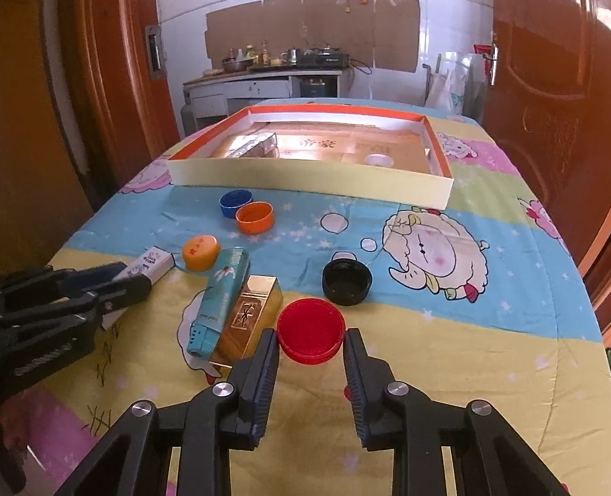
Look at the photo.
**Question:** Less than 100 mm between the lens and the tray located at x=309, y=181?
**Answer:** no

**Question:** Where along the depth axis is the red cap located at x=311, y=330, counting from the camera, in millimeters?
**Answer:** about 117 mm

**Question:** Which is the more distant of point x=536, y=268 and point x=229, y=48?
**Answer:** point x=229, y=48

